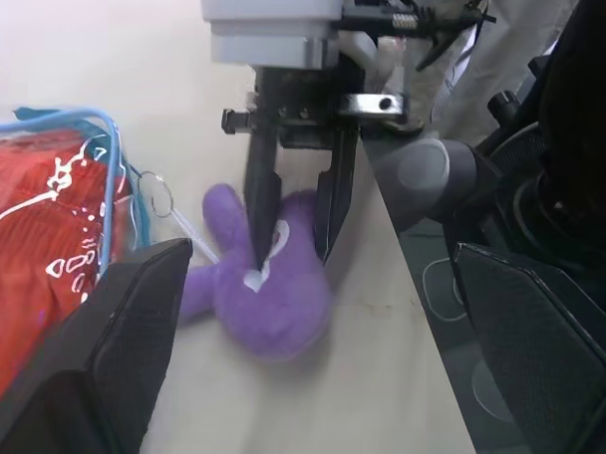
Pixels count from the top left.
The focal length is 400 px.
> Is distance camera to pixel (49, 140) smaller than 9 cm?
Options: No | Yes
No
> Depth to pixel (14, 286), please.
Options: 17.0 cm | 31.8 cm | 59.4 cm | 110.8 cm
17.0 cm
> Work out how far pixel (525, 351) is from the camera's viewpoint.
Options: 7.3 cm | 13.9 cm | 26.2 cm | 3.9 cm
7.3 cm
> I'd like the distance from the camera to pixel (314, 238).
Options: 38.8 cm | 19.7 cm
19.7 cm
